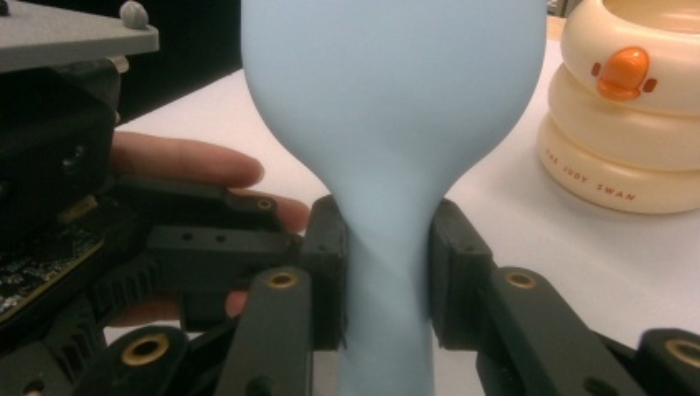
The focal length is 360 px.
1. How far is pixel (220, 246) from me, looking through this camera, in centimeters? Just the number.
8.8
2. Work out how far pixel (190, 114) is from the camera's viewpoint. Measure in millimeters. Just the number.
364
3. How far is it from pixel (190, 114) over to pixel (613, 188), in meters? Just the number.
0.359
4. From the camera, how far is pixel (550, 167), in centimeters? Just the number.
21.9
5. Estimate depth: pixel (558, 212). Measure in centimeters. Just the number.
21.2
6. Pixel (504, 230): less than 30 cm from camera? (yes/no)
Yes
